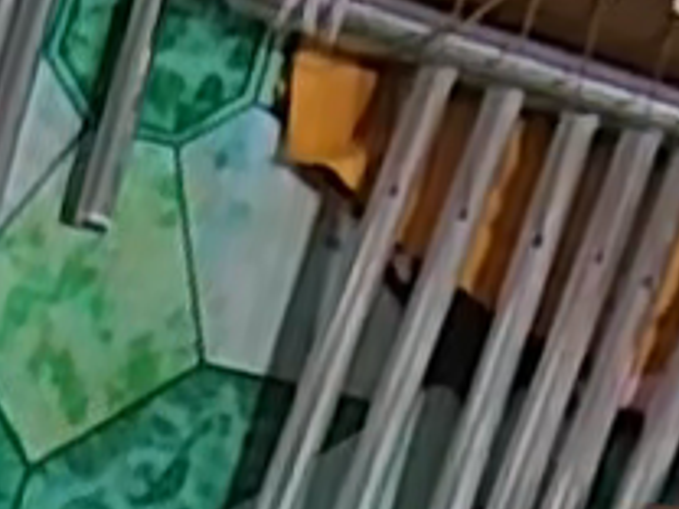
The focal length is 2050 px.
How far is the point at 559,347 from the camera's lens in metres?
0.333

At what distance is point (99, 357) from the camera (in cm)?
33.8

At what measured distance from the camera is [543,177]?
0.345m

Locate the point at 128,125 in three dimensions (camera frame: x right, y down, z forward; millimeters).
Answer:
(-37, -22, 354)

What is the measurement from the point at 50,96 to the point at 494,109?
7.7cm

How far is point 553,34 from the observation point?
0.345 meters

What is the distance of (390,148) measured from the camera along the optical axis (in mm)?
346

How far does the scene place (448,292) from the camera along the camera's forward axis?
33.8cm

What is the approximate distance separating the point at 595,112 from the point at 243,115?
6.1cm

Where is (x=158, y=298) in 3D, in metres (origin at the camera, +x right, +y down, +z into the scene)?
(-0.030, 0.007, 0.344)

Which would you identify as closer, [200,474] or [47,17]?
[200,474]

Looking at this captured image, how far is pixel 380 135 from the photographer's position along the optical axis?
35.1cm

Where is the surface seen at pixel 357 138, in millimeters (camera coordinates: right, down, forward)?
(3, -20, 353)

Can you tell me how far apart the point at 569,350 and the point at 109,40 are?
100 millimetres

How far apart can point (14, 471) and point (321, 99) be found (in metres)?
0.085

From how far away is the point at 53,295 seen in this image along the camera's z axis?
0.341 meters

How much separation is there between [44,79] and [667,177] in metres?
0.108

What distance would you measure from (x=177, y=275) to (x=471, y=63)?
0.200ft

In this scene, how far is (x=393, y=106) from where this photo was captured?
353 millimetres
